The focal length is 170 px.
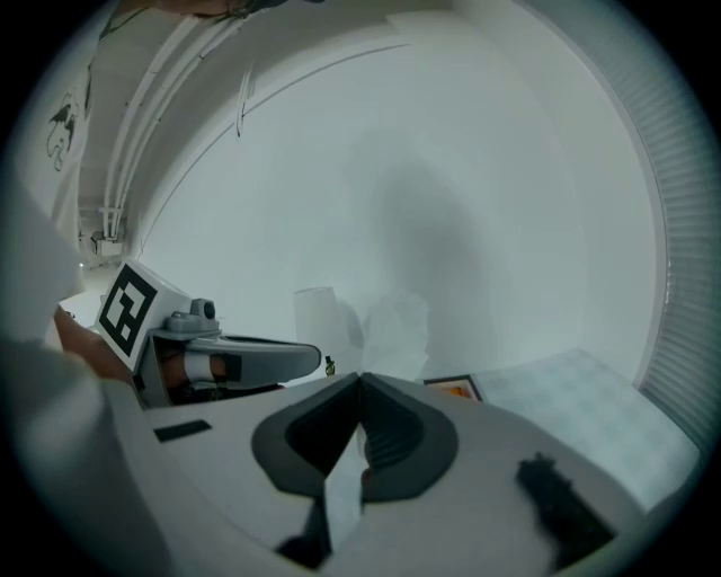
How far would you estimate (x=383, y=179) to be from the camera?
0.469m

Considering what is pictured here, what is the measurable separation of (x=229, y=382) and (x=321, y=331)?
348mm

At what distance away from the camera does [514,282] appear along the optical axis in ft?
1.366

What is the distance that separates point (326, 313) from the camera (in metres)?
0.443

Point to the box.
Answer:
(454, 390)

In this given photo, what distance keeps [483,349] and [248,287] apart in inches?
36.28

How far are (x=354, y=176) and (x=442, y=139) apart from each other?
30.9cm

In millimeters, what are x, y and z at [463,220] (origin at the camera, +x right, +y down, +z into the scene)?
(296, -194, 434)

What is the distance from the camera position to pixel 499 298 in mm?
436

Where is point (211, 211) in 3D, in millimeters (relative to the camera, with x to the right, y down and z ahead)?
(-776, -392, 666)

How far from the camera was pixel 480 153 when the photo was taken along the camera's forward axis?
383mm

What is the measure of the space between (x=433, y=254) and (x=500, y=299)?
25.6 centimetres

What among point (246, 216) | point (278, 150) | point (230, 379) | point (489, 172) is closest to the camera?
point (230, 379)

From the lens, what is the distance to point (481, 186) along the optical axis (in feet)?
1.320

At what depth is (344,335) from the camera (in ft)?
1.536

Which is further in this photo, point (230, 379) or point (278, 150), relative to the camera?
point (278, 150)

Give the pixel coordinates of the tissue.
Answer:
(398, 326)

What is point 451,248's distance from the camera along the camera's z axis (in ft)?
1.494

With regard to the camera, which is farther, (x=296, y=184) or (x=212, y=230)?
(x=212, y=230)
